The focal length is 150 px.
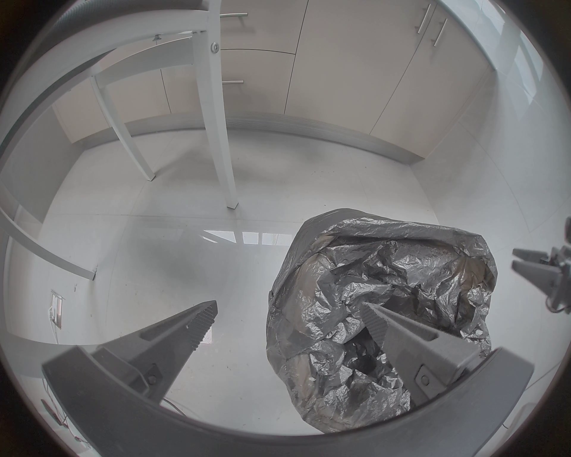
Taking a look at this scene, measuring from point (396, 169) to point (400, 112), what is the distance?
0.323 metres

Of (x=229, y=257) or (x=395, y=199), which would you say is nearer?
(x=229, y=257)

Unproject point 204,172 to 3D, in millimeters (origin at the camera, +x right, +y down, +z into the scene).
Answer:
(-274, -186, 457)

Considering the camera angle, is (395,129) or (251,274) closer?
(251,274)

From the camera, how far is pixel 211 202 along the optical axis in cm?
41.4

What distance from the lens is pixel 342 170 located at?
57.6 cm

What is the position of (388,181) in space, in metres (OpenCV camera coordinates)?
(0.477, -0.220, 0.618)

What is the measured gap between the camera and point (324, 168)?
0.561 meters

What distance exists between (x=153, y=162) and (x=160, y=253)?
1.286ft

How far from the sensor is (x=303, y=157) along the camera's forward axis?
56.7 cm

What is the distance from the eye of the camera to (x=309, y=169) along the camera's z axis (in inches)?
21.39

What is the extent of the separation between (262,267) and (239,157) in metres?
0.399

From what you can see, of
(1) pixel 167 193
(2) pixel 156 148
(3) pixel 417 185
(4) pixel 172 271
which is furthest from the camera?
(3) pixel 417 185

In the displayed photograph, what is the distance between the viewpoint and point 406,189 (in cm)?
63.1

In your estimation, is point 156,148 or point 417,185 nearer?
point 156,148

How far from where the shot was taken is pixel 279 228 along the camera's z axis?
16.28 inches

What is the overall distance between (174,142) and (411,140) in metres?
1.079

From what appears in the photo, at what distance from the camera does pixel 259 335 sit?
29.0 cm

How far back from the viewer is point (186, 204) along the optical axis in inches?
15.60

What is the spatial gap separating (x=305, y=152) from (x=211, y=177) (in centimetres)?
37.8

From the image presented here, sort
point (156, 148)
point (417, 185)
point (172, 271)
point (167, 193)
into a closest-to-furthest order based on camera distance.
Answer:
1. point (172, 271)
2. point (167, 193)
3. point (156, 148)
4. point (417, 185)

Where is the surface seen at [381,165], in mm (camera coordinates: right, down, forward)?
(482, -320, 668)

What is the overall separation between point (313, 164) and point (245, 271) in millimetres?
455
